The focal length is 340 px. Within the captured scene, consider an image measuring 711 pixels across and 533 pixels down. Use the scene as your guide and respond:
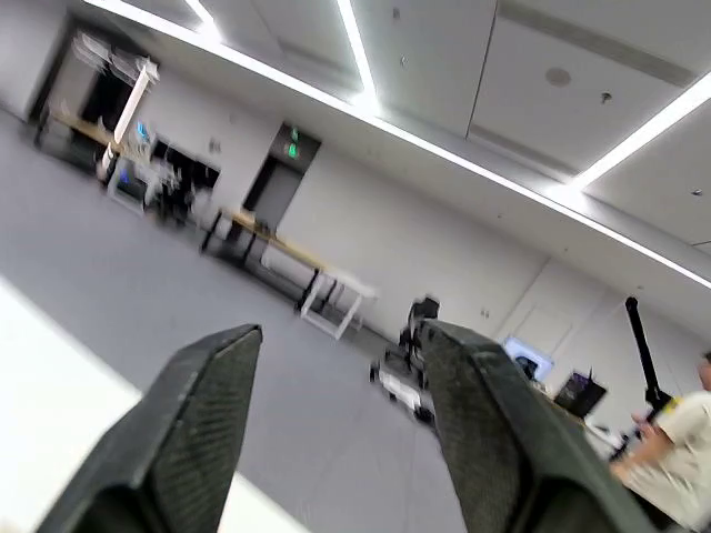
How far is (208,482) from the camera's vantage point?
68 millimetres

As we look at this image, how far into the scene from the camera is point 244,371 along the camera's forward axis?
89mm

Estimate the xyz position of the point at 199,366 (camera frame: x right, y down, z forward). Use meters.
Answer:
(-0.031, 0.015, 0.068)

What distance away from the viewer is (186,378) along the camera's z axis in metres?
0.07

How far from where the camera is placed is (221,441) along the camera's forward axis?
73 mm

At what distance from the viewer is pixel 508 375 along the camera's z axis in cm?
6.5

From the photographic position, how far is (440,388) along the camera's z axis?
85 mm

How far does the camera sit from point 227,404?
0.08 m

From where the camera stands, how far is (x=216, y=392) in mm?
71

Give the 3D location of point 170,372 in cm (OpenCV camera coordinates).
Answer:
(-3.7, 1.6, 6.8)

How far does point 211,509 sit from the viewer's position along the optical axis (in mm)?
69

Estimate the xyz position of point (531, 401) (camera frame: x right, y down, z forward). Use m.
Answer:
(0.032, 0.020, 0.061)
